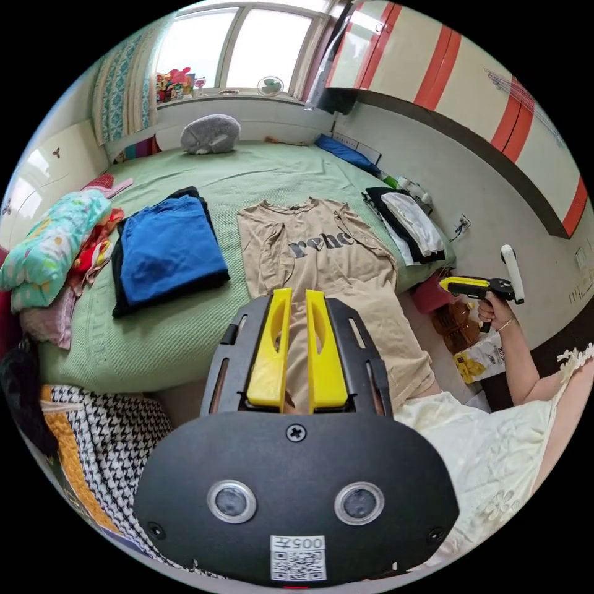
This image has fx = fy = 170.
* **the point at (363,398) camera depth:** 6.2 centimeters
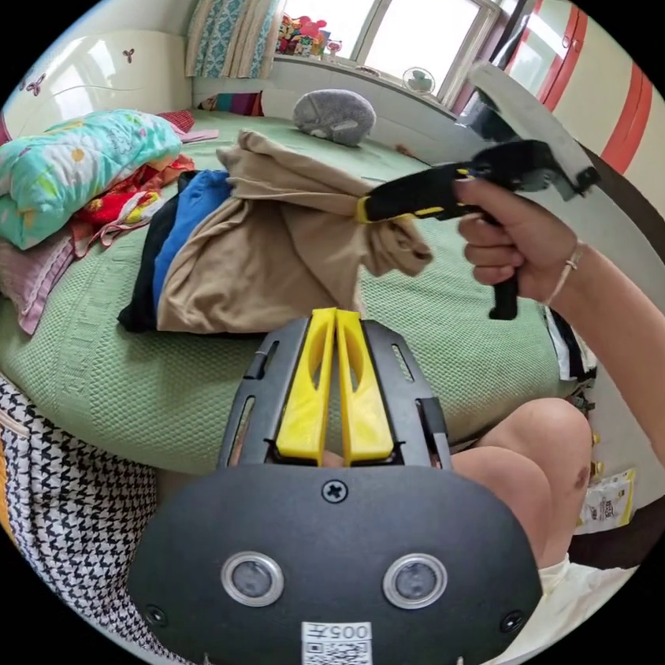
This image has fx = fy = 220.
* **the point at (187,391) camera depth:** 22.6 centimeters
